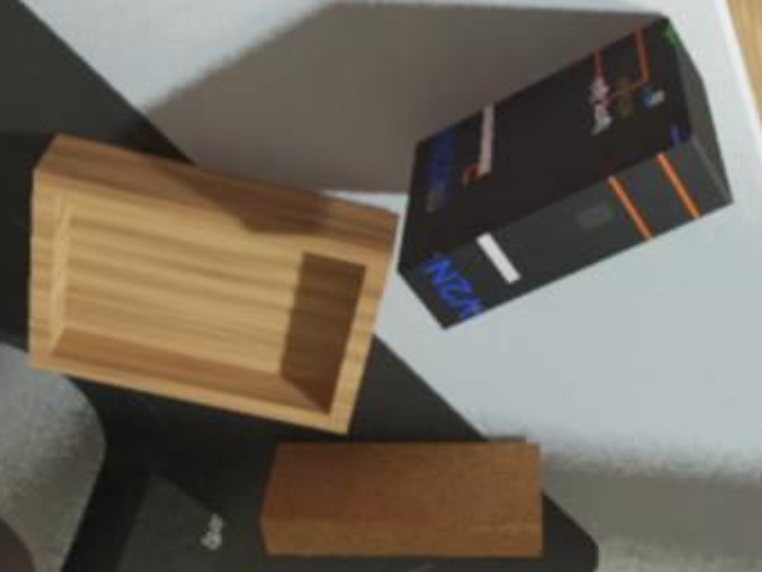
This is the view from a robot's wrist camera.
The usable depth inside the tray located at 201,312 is 0.4 inches.
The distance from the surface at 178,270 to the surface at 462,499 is 3.7 inches.
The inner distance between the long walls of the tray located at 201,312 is 2.0 inches.
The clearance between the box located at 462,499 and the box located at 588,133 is 3.1 inches.
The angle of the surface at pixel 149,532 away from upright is 0°.
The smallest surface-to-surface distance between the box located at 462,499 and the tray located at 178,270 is 0.7 inches.
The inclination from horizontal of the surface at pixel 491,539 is 0°.
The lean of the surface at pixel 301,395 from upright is 0°.
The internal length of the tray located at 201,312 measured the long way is 2.8 inches.
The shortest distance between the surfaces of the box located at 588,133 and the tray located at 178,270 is 0.5 inches.
